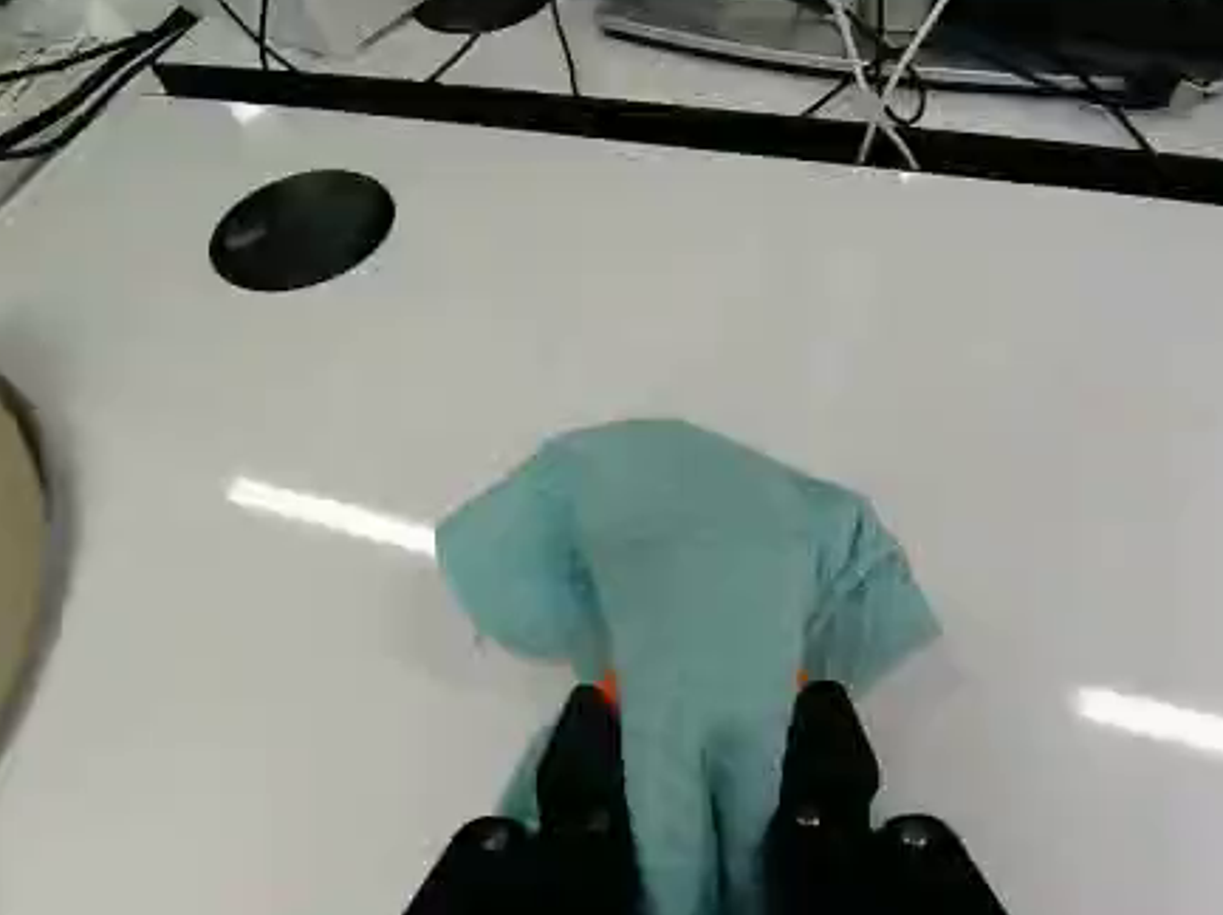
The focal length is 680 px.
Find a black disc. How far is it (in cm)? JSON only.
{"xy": [303, 230], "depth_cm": 31.7}
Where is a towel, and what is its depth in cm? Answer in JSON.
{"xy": [701, 552], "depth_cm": 15.4}
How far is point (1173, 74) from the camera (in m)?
0.311
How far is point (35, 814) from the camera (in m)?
0.195
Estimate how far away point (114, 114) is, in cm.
38.0
